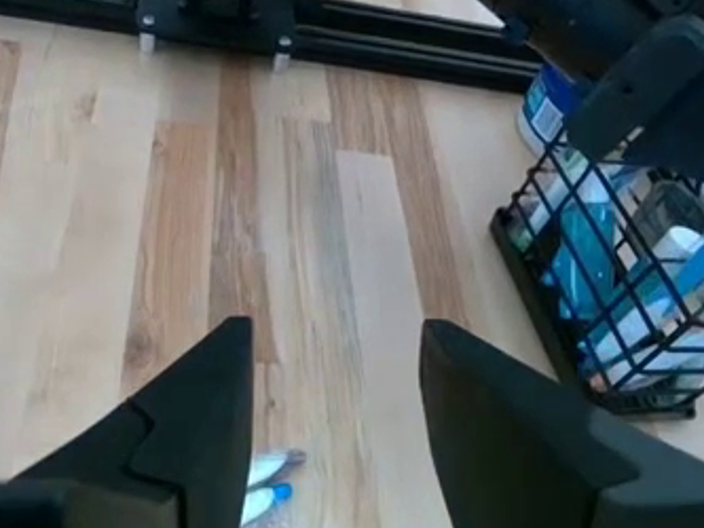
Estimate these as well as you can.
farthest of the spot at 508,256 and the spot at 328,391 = spot at 508,256
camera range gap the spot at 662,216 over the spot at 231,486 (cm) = 34.9
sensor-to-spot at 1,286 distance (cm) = 35.6
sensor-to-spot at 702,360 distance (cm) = 37.8
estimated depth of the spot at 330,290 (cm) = 42.2
